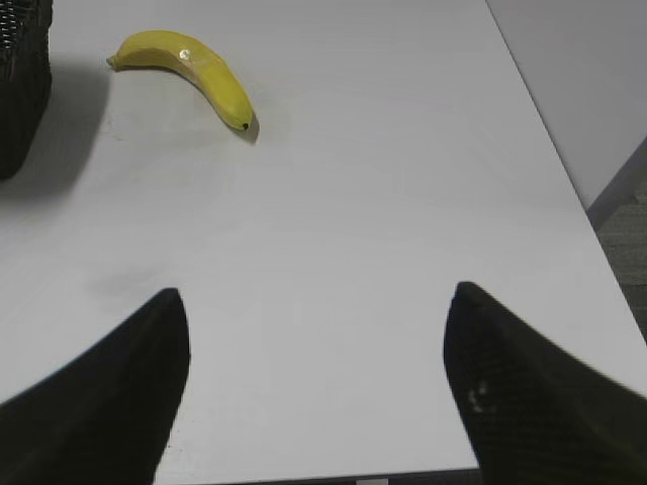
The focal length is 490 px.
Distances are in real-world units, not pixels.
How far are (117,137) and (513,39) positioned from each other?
424 millimetres

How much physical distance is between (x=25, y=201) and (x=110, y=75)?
165 mm

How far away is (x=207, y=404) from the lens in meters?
0.32

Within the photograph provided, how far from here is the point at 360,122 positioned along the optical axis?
0.47m

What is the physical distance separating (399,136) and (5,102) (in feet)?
1.05

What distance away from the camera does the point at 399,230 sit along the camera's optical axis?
0.40m

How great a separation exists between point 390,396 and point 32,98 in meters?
0.38

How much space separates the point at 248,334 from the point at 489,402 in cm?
26.4

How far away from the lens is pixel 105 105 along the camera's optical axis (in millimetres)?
473

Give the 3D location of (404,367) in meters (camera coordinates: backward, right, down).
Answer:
(-0.333, 0.053, 0.096)

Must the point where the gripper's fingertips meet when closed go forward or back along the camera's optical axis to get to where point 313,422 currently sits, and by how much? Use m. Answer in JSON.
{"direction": "forward", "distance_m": 0.189}

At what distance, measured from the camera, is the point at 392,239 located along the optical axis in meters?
0.40

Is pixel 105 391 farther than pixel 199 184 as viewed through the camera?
No

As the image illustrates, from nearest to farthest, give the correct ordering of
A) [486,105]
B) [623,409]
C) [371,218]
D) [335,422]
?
[623,409], [335,422], [371,218], [486,105]

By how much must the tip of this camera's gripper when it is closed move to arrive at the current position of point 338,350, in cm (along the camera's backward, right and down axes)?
(-21.8, 1.0, 6.1)

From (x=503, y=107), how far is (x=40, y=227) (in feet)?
1.40

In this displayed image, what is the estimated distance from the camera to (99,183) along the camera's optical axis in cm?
41.7

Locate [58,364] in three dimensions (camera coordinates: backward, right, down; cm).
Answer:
(-32.6, -17.4, 9.1)

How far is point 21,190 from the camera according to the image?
1.342 feet

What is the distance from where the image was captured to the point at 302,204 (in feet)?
1.35

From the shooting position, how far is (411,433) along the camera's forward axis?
30.8 cm

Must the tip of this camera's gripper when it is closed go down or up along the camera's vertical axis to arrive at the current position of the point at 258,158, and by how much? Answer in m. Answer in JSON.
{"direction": "up", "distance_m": 0.084}

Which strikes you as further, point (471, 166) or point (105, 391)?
point (471, 166)

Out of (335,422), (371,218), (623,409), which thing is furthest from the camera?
(371,218)

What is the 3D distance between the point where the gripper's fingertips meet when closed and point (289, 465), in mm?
211

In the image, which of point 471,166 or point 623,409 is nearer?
point 623,409

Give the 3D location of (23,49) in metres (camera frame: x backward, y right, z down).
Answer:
(-0.376, -0.227, -0.132)
